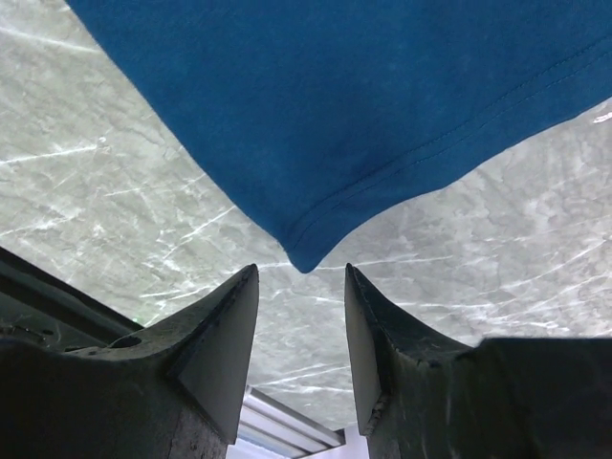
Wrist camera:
How do the surface at <409, 153> and the surface at <72, 68> compare, which is closer to the camera? Answer: The surface at <72, 68>
Please report the distance between the lens and the surface at <199, 29>. (Unit: inches) Answer: 5.0 inches
Range to the surface at <32, 212>? (Unit: inches) Answer: 6.9 inches
Estimate how far from the lens the surface at <183, 197> is. (Unit: inches) Answer: 7.0 inches
How far is the surface at <347, 135> from me, looking through this camera? (Unit: inches) Answer: 6.3 inches
What distance separates the surface at <20, 160> from the camera? (Unit: inches) Answer: 6.2 inches
Please give distance of the surface at <20, 160> from the surface at <347, 135>. (Unit: inches) Answer: 5.5 inches
